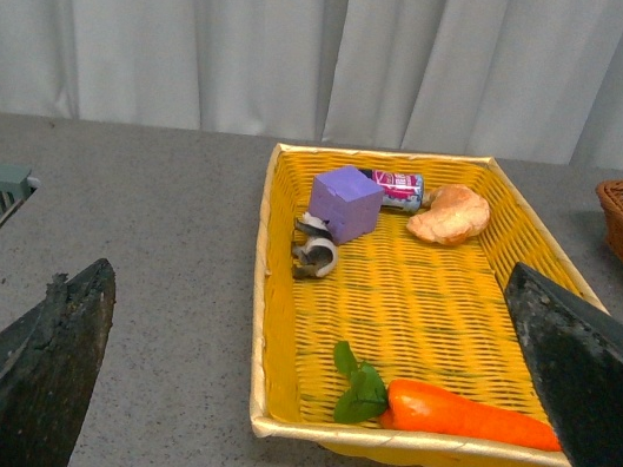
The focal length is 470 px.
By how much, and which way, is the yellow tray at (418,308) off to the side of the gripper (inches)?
Right 5.7 in.
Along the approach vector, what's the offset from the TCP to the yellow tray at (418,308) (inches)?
10.3 in.
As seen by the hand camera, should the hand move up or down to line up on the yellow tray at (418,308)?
Down.
